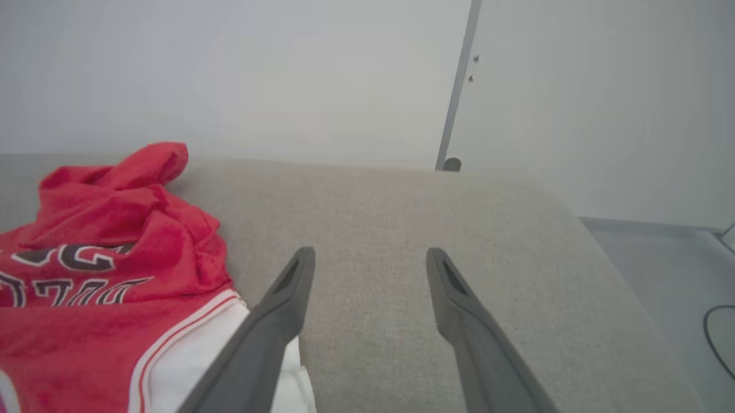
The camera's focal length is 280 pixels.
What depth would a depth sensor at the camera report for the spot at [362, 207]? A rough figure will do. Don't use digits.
Three hundred sixty millimetres.
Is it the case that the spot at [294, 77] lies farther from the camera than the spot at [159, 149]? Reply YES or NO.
YES.
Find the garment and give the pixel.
[103, 270]
